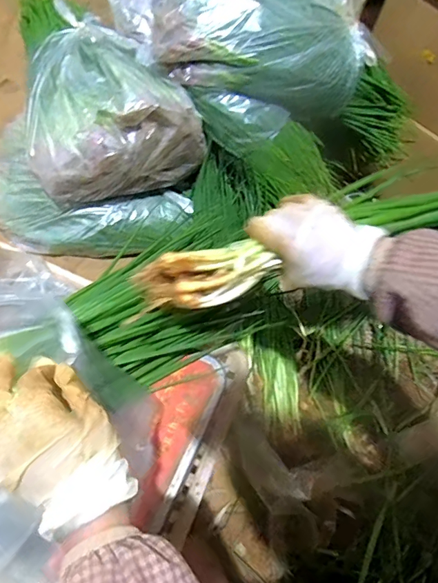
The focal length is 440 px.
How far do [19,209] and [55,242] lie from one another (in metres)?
0.09

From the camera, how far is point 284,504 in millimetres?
681

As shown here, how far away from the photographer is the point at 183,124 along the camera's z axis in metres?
0.74

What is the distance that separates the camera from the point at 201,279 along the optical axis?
43.6 centimetres

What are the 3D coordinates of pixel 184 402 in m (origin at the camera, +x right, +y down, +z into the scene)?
(-0.043, 0.135, 0.554)

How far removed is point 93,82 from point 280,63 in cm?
33.1

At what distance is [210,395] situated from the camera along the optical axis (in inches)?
22.23

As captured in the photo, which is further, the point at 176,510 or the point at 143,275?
the point at 176,510

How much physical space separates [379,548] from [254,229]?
1.908 feet

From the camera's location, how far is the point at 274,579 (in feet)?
2.30

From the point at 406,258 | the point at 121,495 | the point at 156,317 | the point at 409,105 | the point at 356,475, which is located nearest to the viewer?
the point at 121,495

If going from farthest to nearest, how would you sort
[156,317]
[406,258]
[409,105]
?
[409,105], [156,317], [406,258]

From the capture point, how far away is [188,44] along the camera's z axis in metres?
0.72

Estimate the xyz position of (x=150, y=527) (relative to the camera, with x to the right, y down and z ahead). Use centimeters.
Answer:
(-7.3, 24.7, 48.2)

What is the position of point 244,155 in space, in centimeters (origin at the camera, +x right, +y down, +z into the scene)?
(5.1, -27.3, 85.6)

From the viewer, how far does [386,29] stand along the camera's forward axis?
34.71 inches

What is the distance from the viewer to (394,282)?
36.0 centimetres

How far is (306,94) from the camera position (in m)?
0.80

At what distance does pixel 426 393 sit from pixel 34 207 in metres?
0.83

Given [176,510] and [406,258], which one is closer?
[406,258]

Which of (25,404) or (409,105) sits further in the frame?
(409,105)

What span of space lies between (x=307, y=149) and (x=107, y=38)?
0.44 meters

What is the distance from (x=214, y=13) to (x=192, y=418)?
2.087 feet
